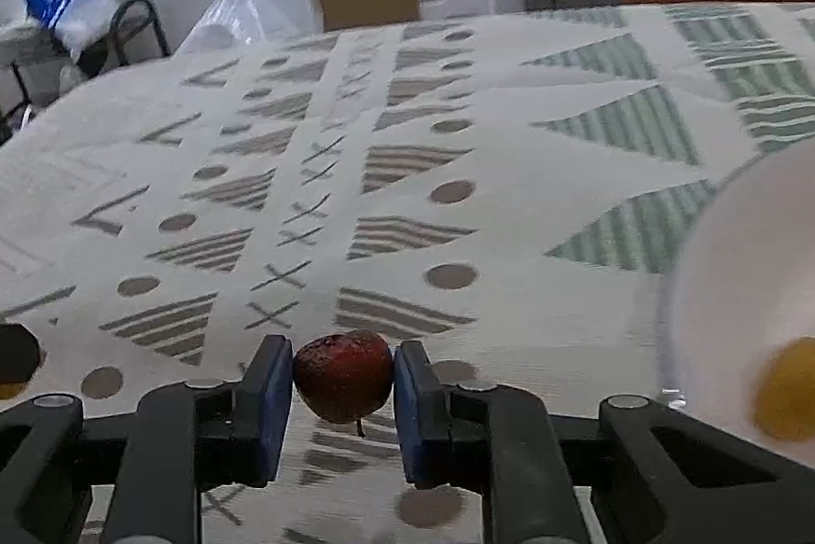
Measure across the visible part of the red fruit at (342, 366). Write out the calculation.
Actual span ~ 1.7 cm
Endpoints: (337, 334), (351, 422)
Span in pixels = sqrt((351 - 337)**2 + (422 - 334)**2) = 89 px
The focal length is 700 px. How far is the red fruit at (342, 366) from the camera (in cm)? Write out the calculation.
Distance from the camera = focal length * actual span / span in pixels = 700 * 1.7 / 89 = 13.4 cm
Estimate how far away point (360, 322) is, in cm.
23.6
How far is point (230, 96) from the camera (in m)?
0.437
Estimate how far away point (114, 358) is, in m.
0.246
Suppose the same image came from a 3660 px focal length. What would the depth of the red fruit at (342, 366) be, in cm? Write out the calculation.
Distance from the camera = focal length * actual span / span in pixels = 3660 * 1.7 / 89 = 69.9 cm
